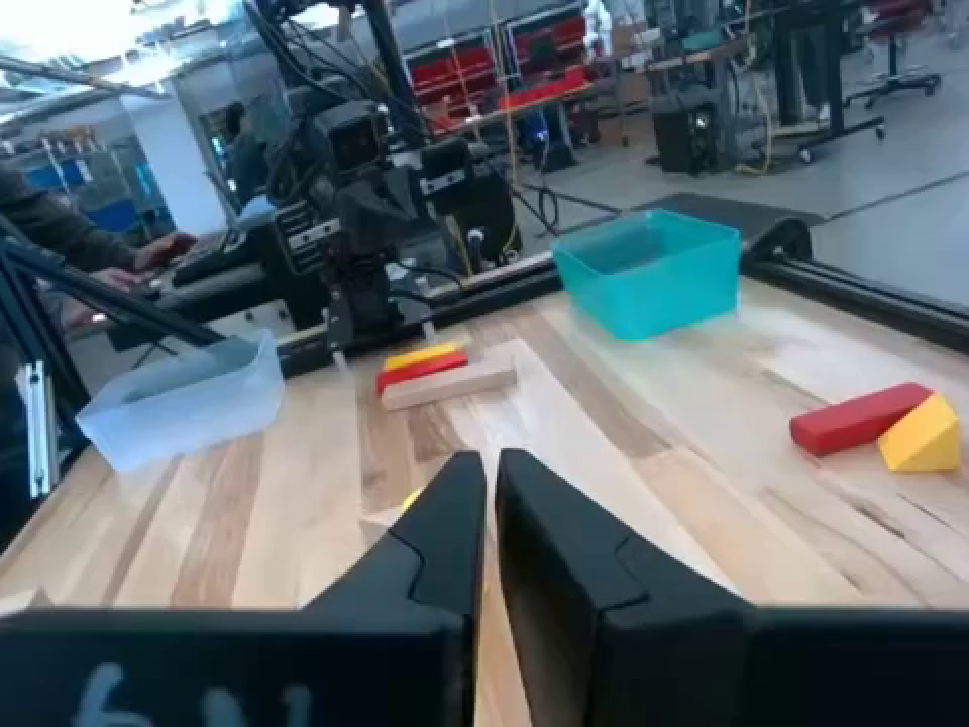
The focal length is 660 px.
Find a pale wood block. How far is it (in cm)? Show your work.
Pixel: (489, 374)
Opposite edges: (381, 400), (514, 367)
Size in pixels = sqrt((514 - 381)^2 + (400 - 367)^2) = 137 px
Physical size: about 12.0 cm
Depth = focal length * physical size / size in pixels = 660 * 12.0 / 137 = 57.8 cm
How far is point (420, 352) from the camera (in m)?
0.660
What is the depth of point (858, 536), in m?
0.309
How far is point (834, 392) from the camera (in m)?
0.415
